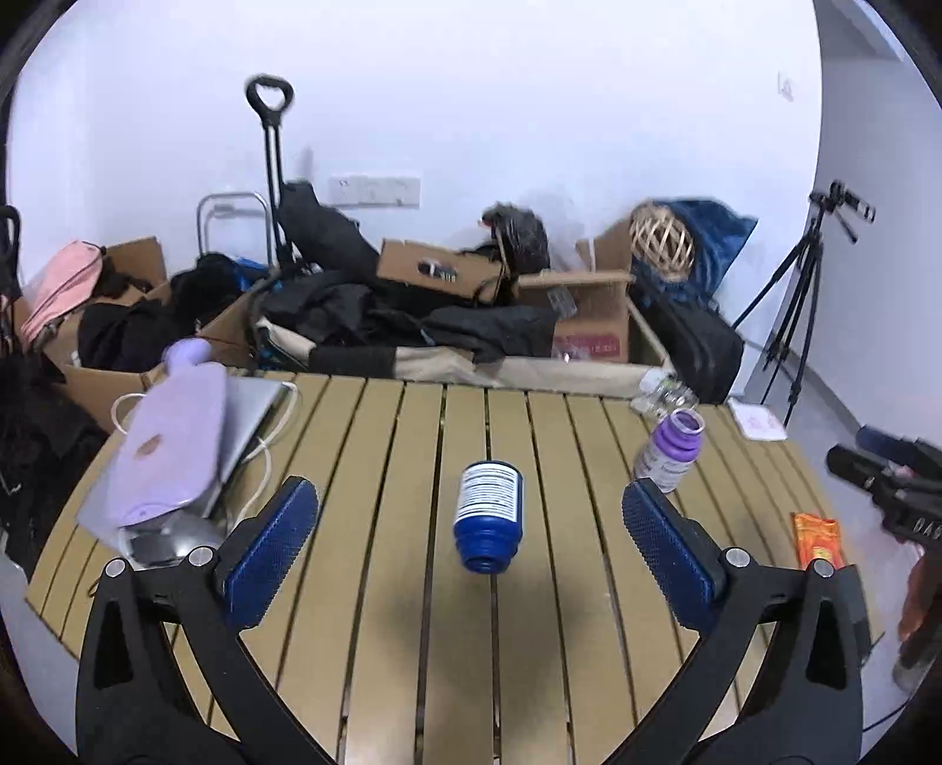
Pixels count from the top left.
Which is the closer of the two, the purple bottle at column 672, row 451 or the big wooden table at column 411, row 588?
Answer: The big wooden table
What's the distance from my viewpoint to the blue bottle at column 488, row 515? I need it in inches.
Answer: 10.6 inches
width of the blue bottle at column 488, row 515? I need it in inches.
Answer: 2.2 inches
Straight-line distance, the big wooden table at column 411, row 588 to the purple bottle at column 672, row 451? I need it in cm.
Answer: 29.9 centimetres
